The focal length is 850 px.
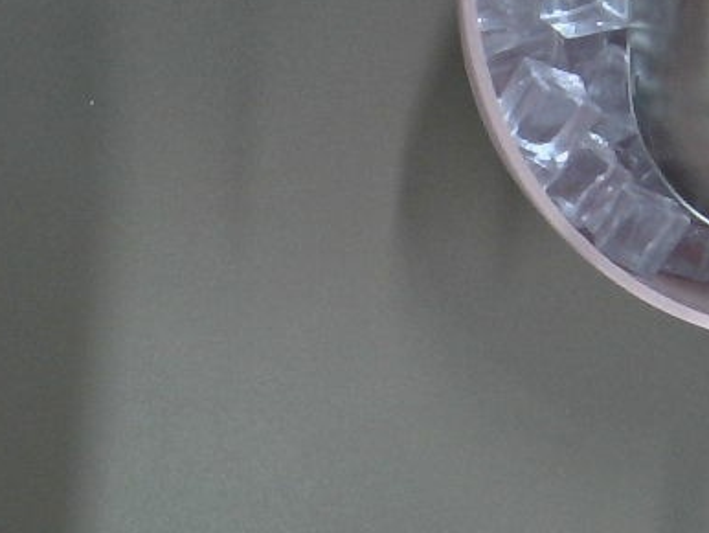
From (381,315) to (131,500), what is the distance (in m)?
0.120

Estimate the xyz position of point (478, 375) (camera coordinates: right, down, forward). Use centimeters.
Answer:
(4.8, 4.2, 32.8)

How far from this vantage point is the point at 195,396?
1.045 ft

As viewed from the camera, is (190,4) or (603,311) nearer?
(190,4)

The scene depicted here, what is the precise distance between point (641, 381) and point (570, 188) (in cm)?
11.7

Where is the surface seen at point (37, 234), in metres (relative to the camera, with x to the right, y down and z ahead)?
(-0.117, -0.012, 0.308)

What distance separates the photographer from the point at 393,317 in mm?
323

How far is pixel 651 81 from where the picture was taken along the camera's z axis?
250 mm

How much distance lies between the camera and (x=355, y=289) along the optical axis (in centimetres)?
32.1

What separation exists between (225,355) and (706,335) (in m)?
0.186

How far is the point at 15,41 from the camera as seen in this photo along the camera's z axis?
0.988 feet

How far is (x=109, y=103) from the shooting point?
1.005ft

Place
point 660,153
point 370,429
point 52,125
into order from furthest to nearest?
point 370,429
point 52,125
point 660,153

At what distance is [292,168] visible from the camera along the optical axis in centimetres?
31.5

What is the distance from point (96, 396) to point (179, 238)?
0.068m

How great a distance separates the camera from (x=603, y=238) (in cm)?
25.1

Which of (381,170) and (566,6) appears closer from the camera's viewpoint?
(566,6)

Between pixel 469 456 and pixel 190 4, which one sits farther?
pixel 469 456

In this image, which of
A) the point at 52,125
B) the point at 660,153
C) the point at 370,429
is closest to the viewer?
the point at 660,153

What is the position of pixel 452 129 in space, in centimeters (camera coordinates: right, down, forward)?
(3.6, -5.0, 31.9)

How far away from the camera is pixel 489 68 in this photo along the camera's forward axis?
0.251 meters

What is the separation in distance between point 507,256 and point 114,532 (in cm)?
18.5

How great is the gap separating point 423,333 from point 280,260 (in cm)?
6.1
